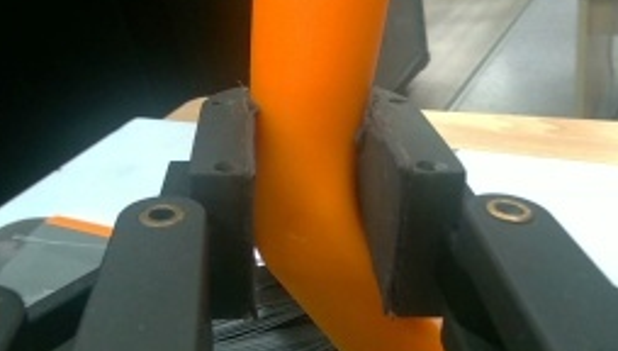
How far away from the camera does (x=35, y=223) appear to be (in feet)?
1.509

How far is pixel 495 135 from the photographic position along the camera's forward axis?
19.33 inches

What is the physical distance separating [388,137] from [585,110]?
5.453 ft

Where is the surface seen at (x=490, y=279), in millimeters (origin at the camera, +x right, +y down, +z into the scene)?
(22, 13, 68)

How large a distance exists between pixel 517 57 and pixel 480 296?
7.795ft

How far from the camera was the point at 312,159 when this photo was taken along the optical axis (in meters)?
0.098

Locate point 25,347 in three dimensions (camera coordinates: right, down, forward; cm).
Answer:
(-3.3, 2.0, 5.9)

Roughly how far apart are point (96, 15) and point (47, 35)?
0.154m

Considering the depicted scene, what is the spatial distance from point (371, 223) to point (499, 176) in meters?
0.337

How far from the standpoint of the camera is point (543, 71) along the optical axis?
2.068 meters

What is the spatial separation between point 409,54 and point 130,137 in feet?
5.307

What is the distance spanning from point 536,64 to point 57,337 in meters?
2.314

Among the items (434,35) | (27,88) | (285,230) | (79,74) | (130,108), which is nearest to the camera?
(285,230)

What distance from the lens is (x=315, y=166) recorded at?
9.8cm

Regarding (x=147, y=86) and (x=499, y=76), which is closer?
(x=147, y=86)

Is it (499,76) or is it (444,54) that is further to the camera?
(444,54)

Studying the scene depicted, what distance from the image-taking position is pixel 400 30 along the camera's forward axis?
192.2 cm

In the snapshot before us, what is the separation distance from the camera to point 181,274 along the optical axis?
6.1 centimetres

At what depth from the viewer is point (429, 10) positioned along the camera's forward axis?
2.981m

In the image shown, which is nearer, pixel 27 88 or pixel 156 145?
pixel 156 145

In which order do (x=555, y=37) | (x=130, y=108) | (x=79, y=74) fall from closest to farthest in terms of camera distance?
1. (x=79, y=74)
2. (x=130, y=108)
3. (x=555, y=37)

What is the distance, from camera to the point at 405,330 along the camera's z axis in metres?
0.107

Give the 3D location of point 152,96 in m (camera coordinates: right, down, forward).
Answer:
(-0.461, -0.232, 1.505)
